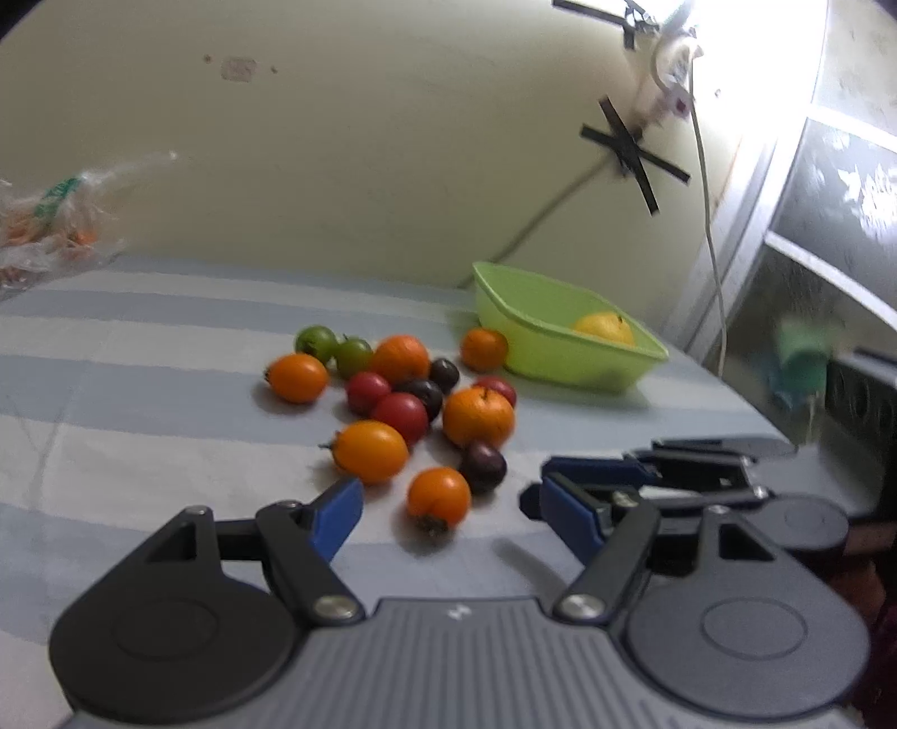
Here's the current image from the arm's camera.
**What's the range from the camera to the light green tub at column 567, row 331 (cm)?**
Its depth is about 31.0 centimeters.

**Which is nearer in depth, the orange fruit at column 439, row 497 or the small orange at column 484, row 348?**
It looks like the orange fruit is nearer.

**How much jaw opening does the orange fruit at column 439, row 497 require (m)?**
roughly 0.030 meters

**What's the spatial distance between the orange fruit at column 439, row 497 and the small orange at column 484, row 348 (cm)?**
It's about 16.3 centimeters.

